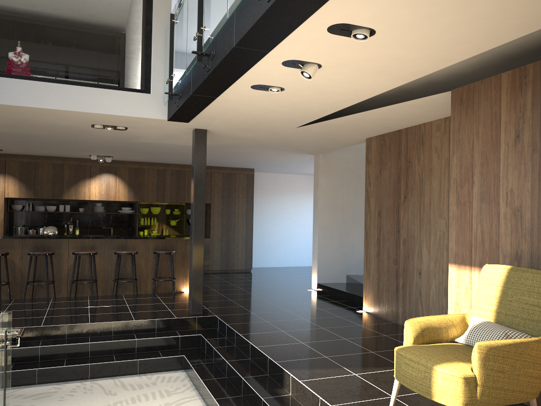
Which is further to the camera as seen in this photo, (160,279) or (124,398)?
(160,279)

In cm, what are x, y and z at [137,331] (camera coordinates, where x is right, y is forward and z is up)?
(-179, 633, -164)

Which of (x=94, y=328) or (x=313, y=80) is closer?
(x=313, y=80)

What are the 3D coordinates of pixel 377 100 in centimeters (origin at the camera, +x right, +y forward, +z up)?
(142, 621, 145)

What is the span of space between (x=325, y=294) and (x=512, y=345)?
19.4 ft

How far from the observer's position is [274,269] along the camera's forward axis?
12.9 meters

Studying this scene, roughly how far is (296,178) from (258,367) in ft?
30.0

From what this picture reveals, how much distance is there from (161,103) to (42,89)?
1.42 metres

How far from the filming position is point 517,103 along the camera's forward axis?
12.5 feet

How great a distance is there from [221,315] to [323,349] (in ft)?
6.78

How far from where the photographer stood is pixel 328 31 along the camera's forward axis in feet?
10.4

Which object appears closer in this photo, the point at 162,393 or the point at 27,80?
the point at 162,393

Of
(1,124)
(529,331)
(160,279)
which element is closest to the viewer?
(529,331)

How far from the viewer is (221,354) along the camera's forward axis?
17.9ft

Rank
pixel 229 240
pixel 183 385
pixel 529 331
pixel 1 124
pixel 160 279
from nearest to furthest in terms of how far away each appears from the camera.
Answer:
pixel 529 331, pixel 183 385, pixel 1 124, pixel 160 279, pixel 229 240

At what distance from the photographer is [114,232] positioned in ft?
38.6

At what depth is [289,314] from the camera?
6900 millimetres

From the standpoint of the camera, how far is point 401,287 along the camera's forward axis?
6438 mm

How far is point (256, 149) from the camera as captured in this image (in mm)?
8839

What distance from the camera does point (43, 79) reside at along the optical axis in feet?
18.8

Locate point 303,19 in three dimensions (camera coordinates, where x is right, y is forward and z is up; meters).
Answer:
(0.21, 2.94, 1.19)

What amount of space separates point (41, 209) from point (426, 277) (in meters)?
8.86

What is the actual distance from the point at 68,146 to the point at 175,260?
2.99 metres
